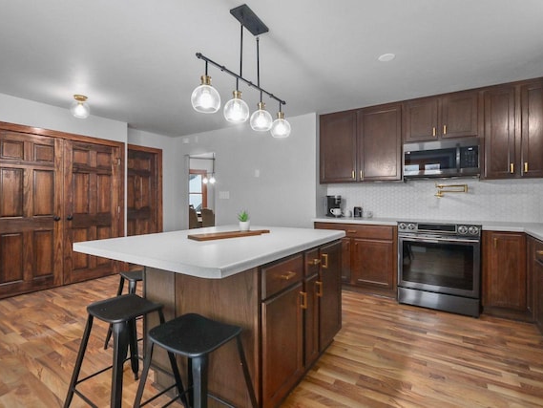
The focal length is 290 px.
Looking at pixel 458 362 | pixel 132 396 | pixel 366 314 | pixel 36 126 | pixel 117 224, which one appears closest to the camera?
pixel 132 396

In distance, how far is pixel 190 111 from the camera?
409 cm

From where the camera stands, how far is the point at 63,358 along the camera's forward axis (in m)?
2.13

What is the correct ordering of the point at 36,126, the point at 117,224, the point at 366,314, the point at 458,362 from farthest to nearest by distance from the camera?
the point at 117,224
the point at 36,126
the point at 366,314
the point at 458,362

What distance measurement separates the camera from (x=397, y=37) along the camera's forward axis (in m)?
2.23

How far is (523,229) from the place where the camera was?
2.78m

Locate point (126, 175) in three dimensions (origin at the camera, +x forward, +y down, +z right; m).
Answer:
(4.70, -0.46, -2.33)

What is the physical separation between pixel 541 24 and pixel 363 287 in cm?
286

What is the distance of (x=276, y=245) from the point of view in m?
1.74

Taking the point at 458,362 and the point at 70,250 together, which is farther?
the point at 70,250

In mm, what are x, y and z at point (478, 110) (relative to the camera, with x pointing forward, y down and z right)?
(3213, -1007, 2227)

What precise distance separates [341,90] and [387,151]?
1003 mm

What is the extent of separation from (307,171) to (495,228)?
2.22 m

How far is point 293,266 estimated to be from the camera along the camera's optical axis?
1.74 meters

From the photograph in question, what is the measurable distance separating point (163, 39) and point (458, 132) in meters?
3.12

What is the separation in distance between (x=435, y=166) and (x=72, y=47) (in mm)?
3710

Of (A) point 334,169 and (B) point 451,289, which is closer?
(B) point 451,289

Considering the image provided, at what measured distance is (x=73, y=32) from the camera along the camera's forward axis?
213cm

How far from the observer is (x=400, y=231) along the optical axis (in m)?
3.34

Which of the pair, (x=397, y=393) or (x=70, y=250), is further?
(x=70, y=250)

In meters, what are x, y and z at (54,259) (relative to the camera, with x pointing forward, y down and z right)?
(3.83, 0.73, -2.86)

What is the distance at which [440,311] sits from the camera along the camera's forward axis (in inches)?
123

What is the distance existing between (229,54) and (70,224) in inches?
126
